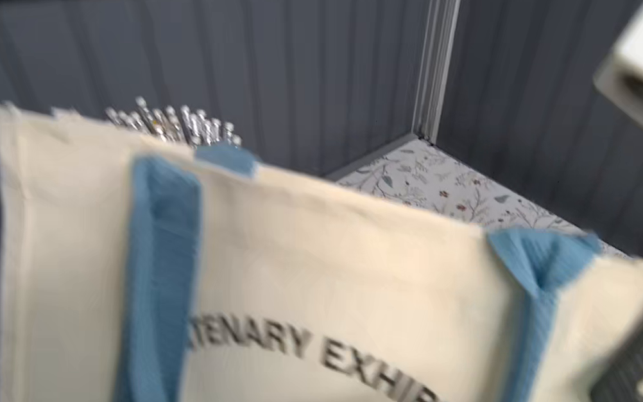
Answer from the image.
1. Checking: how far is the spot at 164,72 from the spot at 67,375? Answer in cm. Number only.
36.9
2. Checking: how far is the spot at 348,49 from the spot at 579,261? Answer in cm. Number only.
58.1
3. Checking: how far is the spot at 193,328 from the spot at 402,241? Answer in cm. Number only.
8.8
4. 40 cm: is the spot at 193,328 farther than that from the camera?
No
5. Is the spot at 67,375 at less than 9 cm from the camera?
No
